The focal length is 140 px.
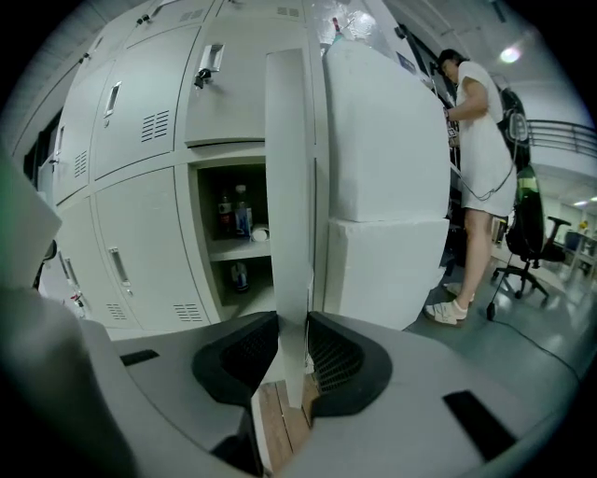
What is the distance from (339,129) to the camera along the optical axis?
0.843 feet

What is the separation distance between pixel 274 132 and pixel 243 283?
51.3 cm

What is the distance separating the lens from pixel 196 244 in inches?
10.15

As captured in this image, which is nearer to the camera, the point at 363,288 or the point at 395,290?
the point at 363,288

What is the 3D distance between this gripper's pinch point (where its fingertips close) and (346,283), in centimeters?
23.0

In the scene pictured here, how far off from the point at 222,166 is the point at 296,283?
306mm

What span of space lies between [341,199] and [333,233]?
81mm

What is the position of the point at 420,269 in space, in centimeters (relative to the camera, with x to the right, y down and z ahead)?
(42.6, 9.1, 38.8)

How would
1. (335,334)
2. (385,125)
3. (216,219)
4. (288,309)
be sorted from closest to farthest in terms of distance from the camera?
1. (335,334)
2. (288,309)
3. (385,125)
4. (216,219)

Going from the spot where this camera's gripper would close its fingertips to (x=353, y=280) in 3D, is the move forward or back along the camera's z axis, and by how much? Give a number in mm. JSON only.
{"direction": "forward", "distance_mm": 196}

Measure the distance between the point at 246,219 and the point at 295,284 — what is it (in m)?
0.394

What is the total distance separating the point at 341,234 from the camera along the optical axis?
0.285 metres

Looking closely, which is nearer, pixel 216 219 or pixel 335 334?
pixel 335 334

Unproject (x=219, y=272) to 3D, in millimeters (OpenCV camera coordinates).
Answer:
(-270, 103, 454)

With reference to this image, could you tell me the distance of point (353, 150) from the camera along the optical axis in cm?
25.0

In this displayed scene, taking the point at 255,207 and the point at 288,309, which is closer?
the point at 288,309

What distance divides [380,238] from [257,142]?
12.83 inches

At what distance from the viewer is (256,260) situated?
680mm

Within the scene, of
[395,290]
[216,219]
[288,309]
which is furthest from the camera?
[216,219]

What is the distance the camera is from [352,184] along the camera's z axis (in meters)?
0.272

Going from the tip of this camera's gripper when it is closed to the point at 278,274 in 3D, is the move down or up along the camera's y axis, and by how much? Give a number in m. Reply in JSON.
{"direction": "up", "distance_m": 0.031}

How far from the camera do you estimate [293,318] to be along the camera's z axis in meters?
0.101

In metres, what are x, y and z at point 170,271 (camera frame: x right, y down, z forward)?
(-0.288, 0.064, 0.254)

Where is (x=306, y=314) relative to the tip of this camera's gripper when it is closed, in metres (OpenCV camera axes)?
(0.015, 0.001, -0.006)

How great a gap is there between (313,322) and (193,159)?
0.325 meters

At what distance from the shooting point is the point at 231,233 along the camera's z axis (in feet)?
1.667

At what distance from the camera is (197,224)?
0.843ft
